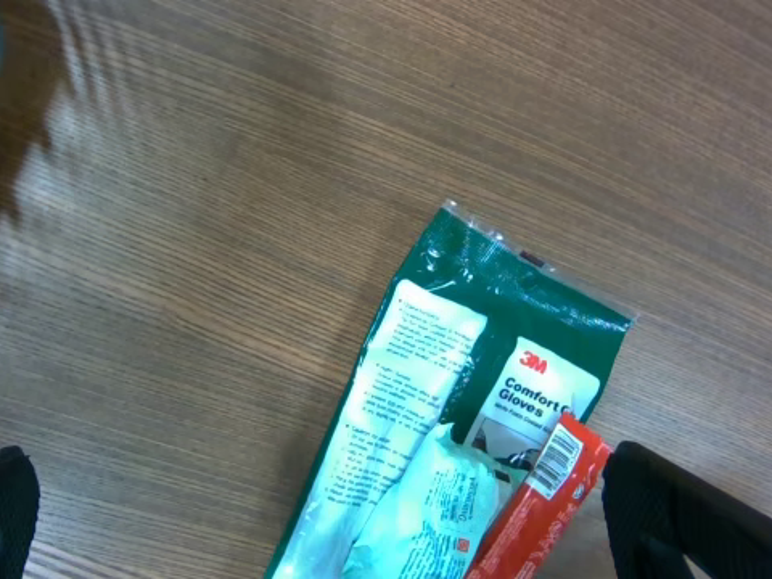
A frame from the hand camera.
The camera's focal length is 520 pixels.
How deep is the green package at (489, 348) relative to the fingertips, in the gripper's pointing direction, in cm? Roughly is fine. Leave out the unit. 16
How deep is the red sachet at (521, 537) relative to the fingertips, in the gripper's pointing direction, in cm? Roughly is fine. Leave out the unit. 9
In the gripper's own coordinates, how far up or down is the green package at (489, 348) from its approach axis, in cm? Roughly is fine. 7 down
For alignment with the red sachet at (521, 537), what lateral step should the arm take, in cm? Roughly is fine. 9 right
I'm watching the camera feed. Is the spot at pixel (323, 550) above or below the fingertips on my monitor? below
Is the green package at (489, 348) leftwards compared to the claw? no
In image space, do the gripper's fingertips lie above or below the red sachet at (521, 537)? above
